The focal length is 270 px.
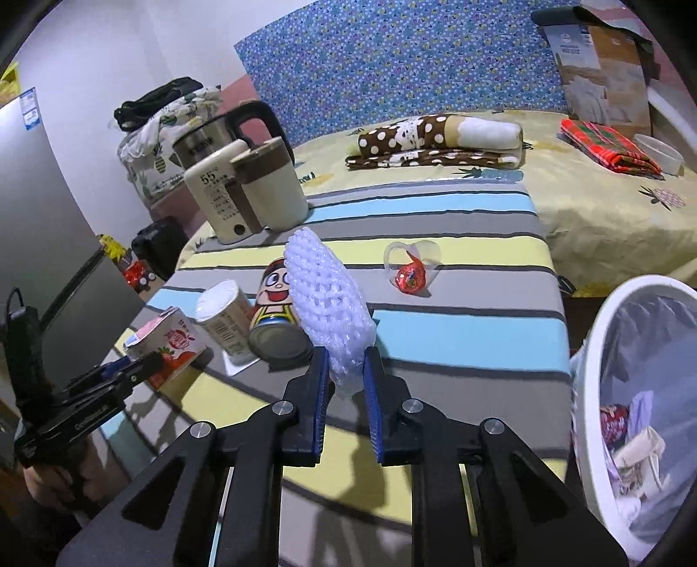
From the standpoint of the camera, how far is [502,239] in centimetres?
22.9

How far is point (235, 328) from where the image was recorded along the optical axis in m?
0.203

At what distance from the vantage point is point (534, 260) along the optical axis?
7.70 inches

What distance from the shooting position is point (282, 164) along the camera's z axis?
350 millimetres

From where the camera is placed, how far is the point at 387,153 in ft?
2.223

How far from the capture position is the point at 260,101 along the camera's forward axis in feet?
1.159

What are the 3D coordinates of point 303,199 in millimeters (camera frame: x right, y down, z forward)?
(-58, -143, 406)

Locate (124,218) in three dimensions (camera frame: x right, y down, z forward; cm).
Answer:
(-116.8, -38.5, 107.1)

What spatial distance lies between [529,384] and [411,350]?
87mm

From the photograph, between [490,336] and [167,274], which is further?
[167,274]

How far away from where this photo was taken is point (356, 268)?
273 millimetres

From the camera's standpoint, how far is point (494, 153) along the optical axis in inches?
20.15

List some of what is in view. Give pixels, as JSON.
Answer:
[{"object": "white bin", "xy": [645, 393]}, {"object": "white foam net", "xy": [327, 292]}]

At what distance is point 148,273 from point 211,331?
1184mm

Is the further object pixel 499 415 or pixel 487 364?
pixel 487 364

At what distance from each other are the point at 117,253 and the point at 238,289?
4.008 ft

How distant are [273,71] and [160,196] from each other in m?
0.918

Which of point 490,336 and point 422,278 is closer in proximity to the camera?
point 490,336
